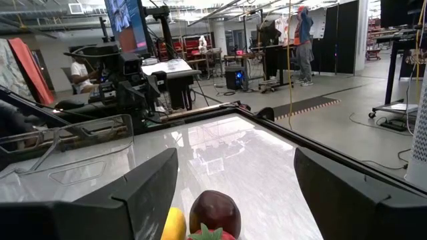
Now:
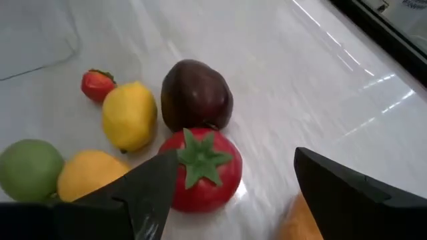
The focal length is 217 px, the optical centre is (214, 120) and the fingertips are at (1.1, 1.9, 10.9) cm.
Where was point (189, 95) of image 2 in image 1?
[208, 207]
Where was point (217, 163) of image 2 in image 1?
out of view
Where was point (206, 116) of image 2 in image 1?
[220, 222]
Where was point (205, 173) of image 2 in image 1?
out of view
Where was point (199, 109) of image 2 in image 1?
[214, 216]
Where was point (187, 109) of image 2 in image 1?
[206, 217]
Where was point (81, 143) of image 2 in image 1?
out of view
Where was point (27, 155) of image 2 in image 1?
out of view
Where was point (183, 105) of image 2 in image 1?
[203, 214]
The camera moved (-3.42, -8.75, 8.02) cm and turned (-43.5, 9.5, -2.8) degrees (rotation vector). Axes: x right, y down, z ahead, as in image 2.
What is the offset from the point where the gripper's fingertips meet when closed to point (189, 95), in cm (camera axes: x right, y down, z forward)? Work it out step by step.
Match in image 1: (208, 207)
Lens distortion: small
Corrected for the turn = (208, 207) rotated by (43.5, -9.5, 2.8) degrees = (170, 32)
Disparity in y = 32 - 95 = -63 px
Pixels from centre = 32 - 120 = -88 px
Depth = (focal length · move down - pixels from centre · move ahead) / disparity = (217 · (-8.75) - (-88) · 8.02) / (-63) = (-1898.75 - (-705.76)) / (-63) = -1192.99 / (-63) = 18.9 cm
Right of the camera = (x - centre x) · depth / focal length = (189 - 214) · 18.9 / 217 = -2.2 cm
Down from the camera = (y - centre y) · depth / focal length = (95 - 120) · 18.9 / 217 = -2.2 cm
Offset = (right, down, depth) - fingertips = (-2.2, -2.2, 18.9) - (1.1, 1.9, 10.9) = (-3.3, -4.1, 8.0) cm
Would the fingertips close on that exact spot? no
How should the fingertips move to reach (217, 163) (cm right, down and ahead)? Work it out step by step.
Match in image 1: out of view, so can't triangulate
Estimated depth ≈ 16.7 cm
Right of the camera = (x - centre x) · depth / focal length = (217 - 214) · 16.7 / 217 = 0.2 cm
Down from the camera = (y - centre y) · depth / focal length = (163 - 120) · 16.7 / 217 = 3.3 cm
Offset = (right, down, depth) - fingertips = (0.2, 3.3, 16.7) - (1.1, 1.9, 10.9) = (-0.9, 1.4, 5.8) cm
Would the fingertips close on that exact spot? no
